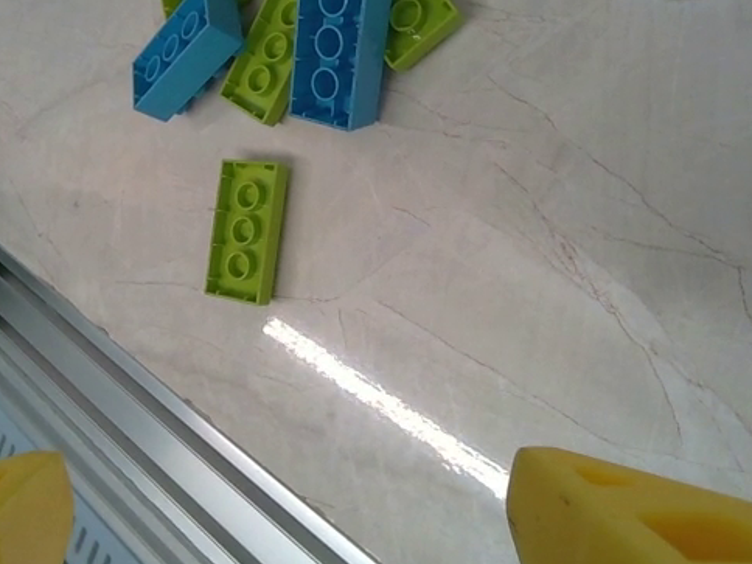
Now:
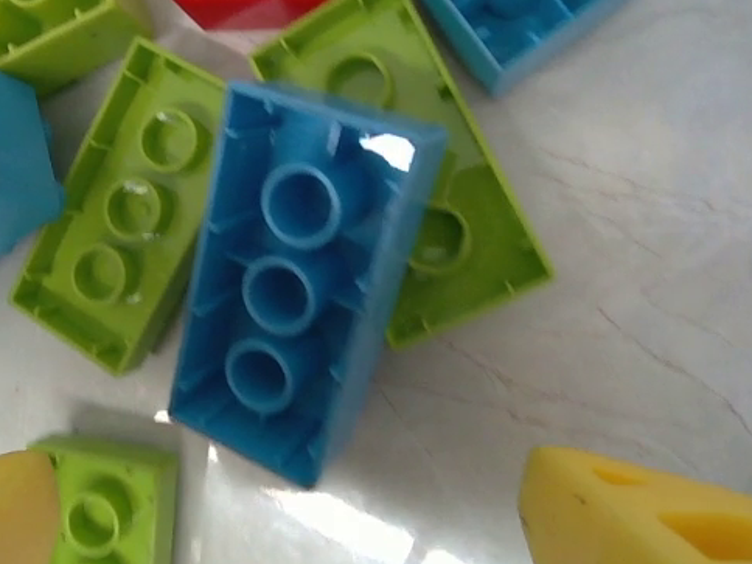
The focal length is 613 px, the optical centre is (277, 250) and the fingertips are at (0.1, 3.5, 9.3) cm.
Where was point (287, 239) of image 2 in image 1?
[329, 15]
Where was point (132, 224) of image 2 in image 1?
[274, 54]
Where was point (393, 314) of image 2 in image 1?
[386, 46]
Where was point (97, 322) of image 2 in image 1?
[255, 104]
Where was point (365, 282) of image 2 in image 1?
[358, 17]
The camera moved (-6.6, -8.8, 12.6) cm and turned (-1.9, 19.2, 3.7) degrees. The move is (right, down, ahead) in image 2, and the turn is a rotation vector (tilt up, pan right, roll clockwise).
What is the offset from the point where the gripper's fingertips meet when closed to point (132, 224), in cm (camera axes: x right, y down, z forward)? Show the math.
Same point in image 1: (274, 54)
Lens distortion: small
Without the rotation = (274, 54) rotated by (1.9, -19.2, -3.7) degrees = (44, 25)
Shift in y = 25 - 224 = -199 px
Pixels from centre = 25 - 250 = -225 px
Depth = (focal length * move down - pixels from centre * move ahead) / shift = (613 * (-8.8) - (-225) * 12.6) / (-199) = (-5394.4 - (-2835)) / (-199) = -2559.4 / (-199) = 12.9 cm
Right of the camera = (x - centre x) * depth / focal length = (132 - 277) * 12.9 / 613 = -3.1 cm
Down from the camera = (y - centre y) * depth / focal length = (224 - 250) * 12.9 / 613 = -0.5 cm
Offset = (right, down, depth) - fingertips = (-3.1, -0.5, 12.9) - (0.1, 3.5, 9.3) = (-3.2, -4.0, 3.6) cm
Would the fingertips close on that exact spot? no
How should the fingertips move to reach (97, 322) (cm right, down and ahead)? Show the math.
Same point in image 1: (255, 104)
Lens distortion: small
Without the rotation = (255, 104) rotated by (1.9, -19.2, -3.7) degrees = (26, 79)
Shift in y = 79 - 322 = -243 px
Pixels from centre = 79 - 250 = -171 px
Depth = (focal length * move down - pixels from centre * move ahead) / shift = (613 * (-8.8) - (-171) * 12.6) / (-243) = (-5394.4 - (-2154.6)) / (-243) = -3239.8 / (-243) = 13.3 cm
Right of the camera = (x - centre x) * depth / focal length = (97 - 277) * 13.3 / 613 = -3.9 cm
Down from the camera = (y - centre y) * depth / focal length = (322 - 250) * 13.3 / 613 = 1.6 cm
Offset = (right, down, depth) - fingertips = (-3.9, 1.6, 13.3) - (0.1, 3.5, 9.3) = (-4.0, -1.9, 4.0) cm
Would the fingertips close on that exact spot? no
